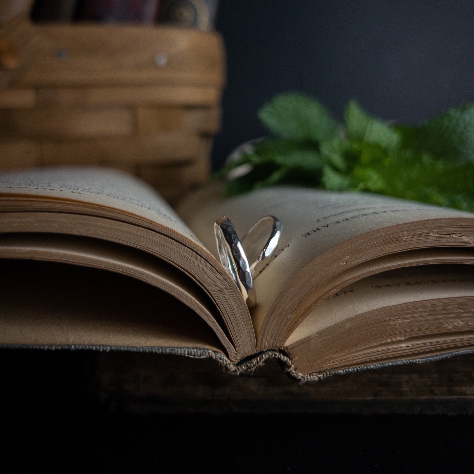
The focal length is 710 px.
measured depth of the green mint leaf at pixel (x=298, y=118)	26.0cm.
